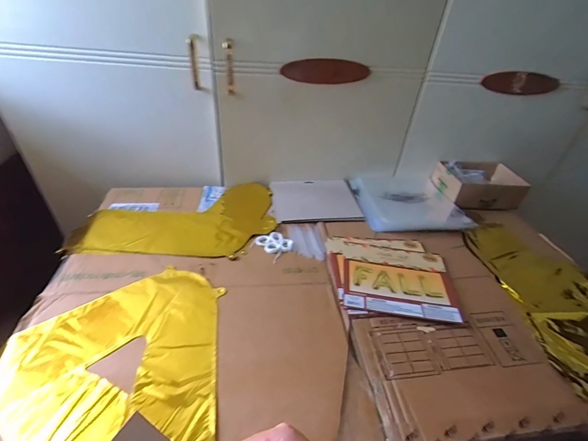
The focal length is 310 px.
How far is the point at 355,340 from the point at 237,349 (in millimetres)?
179

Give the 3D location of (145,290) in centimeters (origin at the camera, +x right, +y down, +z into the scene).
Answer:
(-24.5, 11.5, 51.4)

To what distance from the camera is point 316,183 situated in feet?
2.763

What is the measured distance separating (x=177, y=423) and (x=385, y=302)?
35.1 cm

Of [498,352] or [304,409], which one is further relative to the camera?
[498,352]

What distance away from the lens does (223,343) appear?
1.489 feet

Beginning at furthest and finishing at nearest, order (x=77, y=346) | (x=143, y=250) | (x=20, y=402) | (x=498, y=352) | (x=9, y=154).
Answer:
1. (x=9, y=154)
2. (x=143, y=250)
3. (x=498, y=352)
4. (x=77, y=346)
5. (x=20, y=402)

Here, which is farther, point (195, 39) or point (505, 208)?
point (505, 208)

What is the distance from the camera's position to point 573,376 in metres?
0.483

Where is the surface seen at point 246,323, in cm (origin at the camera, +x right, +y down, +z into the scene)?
(-7.3, 15.8, 47.9)

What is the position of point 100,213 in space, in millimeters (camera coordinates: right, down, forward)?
(-420, -14, 676)

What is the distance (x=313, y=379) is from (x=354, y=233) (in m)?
0.335

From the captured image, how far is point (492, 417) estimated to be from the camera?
16.57 inches

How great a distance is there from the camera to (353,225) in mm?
702

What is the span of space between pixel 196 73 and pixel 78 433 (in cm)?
61.6

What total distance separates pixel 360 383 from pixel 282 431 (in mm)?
194

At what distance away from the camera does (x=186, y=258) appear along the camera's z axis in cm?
57.9

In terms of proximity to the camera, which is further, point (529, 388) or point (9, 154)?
point (9, 154)

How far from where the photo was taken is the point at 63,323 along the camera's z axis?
453 mm

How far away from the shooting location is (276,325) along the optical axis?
0.475 metres

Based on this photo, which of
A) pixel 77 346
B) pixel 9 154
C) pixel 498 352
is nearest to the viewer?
pixel 77 346

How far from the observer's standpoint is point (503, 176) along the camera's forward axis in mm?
961

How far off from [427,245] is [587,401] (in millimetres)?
339
